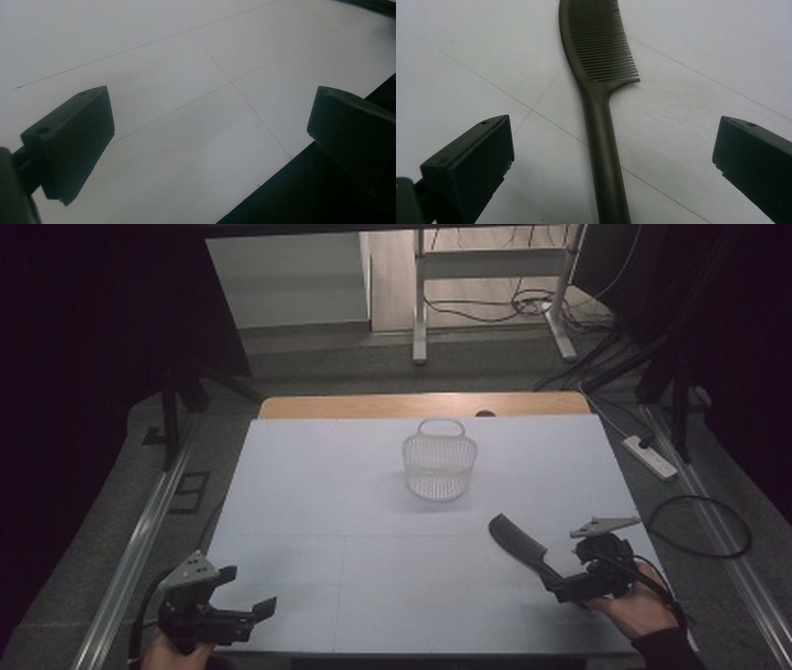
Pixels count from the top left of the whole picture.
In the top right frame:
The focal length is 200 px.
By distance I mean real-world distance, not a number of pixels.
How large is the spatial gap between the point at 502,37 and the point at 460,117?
0.242ft

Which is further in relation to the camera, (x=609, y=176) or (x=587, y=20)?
(x=587, y=20)

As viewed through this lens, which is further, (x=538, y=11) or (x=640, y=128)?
(x=538, y=11)

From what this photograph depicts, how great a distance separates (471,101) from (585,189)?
0.368 ft

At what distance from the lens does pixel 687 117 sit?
149 mm

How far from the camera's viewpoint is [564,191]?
0.14 meters

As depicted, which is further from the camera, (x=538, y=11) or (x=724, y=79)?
(x=538, y=11)

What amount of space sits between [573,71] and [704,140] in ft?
0.35

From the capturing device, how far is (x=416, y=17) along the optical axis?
17.9 centimetres

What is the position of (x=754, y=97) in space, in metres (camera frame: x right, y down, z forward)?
(0.122, -0.011, 0.151)

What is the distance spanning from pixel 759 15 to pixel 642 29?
3.82 inches

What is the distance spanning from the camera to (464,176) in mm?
62

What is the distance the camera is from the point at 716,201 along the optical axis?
0.444ft

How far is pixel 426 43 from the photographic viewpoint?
0.567 ft

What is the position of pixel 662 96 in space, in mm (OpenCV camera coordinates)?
(53, -12, 154)

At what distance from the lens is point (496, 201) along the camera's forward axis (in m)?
0.14

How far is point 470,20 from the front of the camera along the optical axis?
0.579 feet
